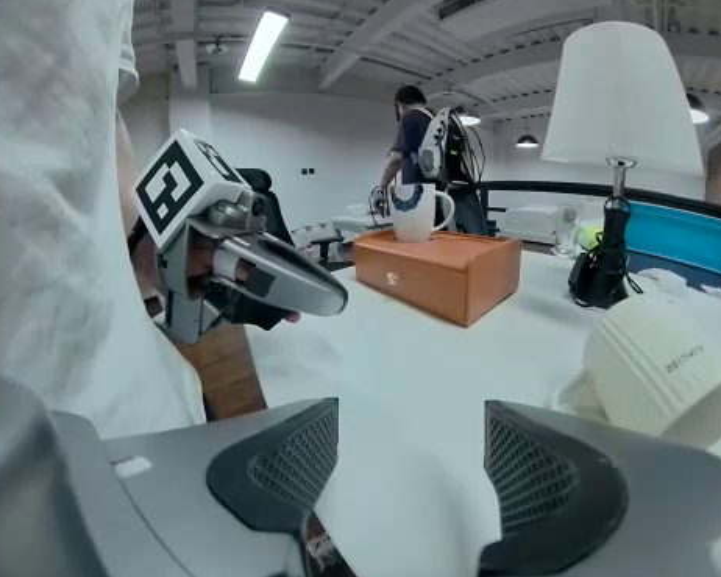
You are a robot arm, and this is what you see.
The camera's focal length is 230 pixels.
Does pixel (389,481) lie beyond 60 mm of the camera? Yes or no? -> yes
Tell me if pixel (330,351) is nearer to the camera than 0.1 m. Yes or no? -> no
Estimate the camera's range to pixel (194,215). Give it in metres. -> 0.154 m
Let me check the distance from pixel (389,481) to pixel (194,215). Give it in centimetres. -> 21.7 cm
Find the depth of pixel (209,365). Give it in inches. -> 61.5 in
